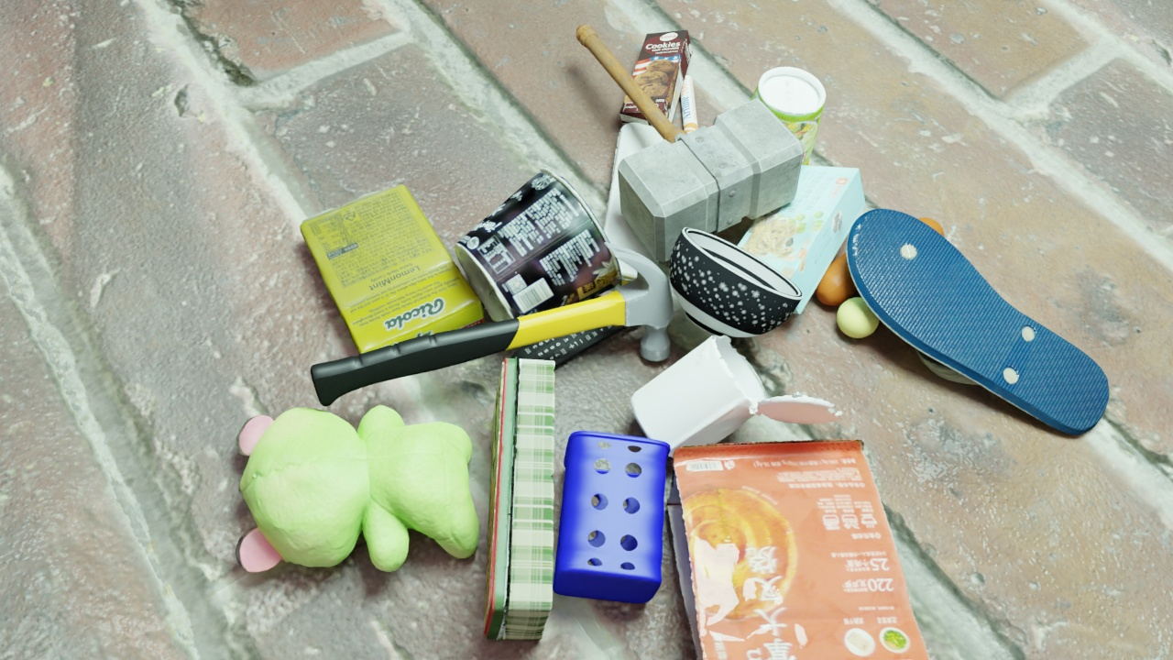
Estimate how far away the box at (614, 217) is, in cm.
88.8
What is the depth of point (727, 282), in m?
0.713
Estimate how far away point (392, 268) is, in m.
0.797
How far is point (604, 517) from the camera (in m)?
0.639
